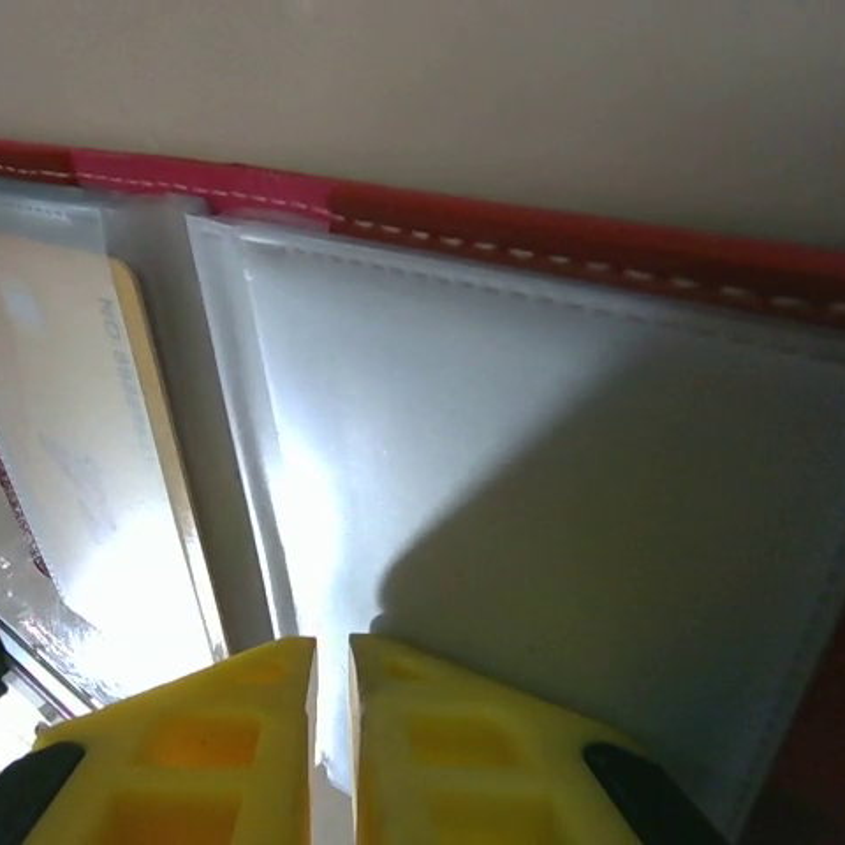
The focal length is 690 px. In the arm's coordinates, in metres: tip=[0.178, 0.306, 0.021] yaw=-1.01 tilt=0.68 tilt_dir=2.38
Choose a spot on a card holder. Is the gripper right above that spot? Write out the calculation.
Card holder: at (606, 492)
Spot straight below the gripper: (336, 667)
Gap right in the picture ≈ 0.026 m
Gap up in the picture ≈ 0.044 m
Picture right, in the arm's axes = (cos(yaw), sin(yaw)) = (cos(-1.01), sin(-1.01)) = (0.532, -0.847)
Picture up, in the arm's axes = (-sin(yaw), cos(yaw)) = (0.847, 0.532)
Move = gap right × picture right + gap up × picture up = 0.026 × (0.532, -0.847) + 0.044 × (0.847, 0.532) = (0.051, 0.001) m
Goal = tip + move = (0.178, 0.306) + (0.051, 0.001) = (0.229, 0.307) m
Length of the move = √(0.051² + 0.001²) = 0.051 m
Lined up (within 0.02 m)? 0.051 ≥ 0.02, so no
